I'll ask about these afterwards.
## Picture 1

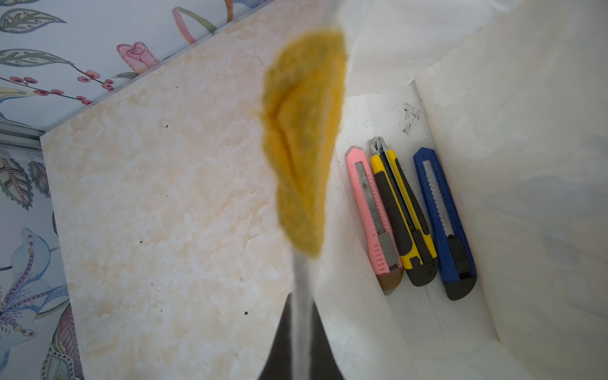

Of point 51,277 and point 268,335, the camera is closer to point 268,335.
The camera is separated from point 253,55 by thirty-one centimetres.
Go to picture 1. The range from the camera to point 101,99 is thirty-seven centimetres.
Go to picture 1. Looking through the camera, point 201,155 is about thirty-two centimetres away.
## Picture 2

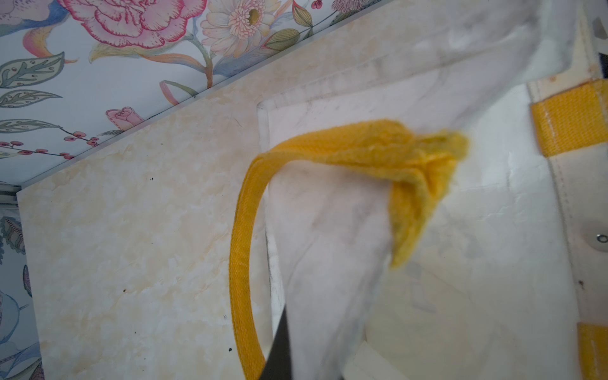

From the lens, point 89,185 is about thirty-eight centimetres away.
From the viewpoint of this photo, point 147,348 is thirty-three centimetres away.
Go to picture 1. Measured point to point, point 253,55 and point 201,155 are sixteen centimetres apart.
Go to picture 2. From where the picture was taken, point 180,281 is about thirty-three centimetres away.
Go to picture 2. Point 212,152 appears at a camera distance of thirty-six centimetres.
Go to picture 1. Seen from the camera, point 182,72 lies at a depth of thirty-three centimetres.
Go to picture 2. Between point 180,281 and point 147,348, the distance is ten centimetres.
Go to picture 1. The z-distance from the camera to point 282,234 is twenty-nine centimetres.
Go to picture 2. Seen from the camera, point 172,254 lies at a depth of thirty-four centimetres.
